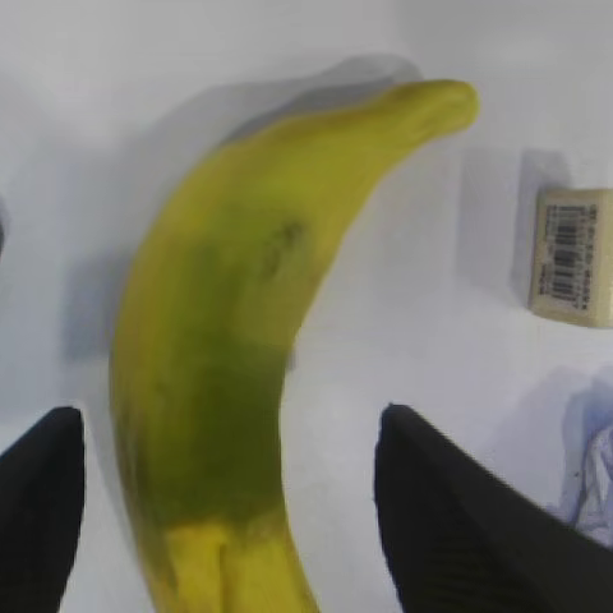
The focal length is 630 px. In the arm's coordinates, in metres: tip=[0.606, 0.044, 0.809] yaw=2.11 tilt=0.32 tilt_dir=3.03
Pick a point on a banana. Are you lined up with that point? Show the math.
Banana: pixel (252, 344)
Going straight down, the gripper lands at: (231, 451)
Gap right in the image ≈ 0.003 m
Gap up in the image ≈ 0.022 m
Image right, in the arm's axes = (cos(yaw), sin(yaw)) = (cos(2.11), sin(2.11)) = (-0.513, 0.858)
Image up, in the arm's axes = (-sin(yaw), cos(yaw)) = (-0.858, -0.513)
Move = gap right * image right + gap up * image up = 0.003 * (-0.513, 0.858) + 0.022 * (-0.858, -0.513) = (-0.020, -0.009) m
Goal = tip + move = (0.606, 0.044) + (-0.020, -0.009) = (0.586, 0.035) m
Length of the move = sqrt((-0.020)^2 + (-0.009)^2) = 0.022 m
Lined up (within 0.02 m)? 0.022 >= 0.02, so no
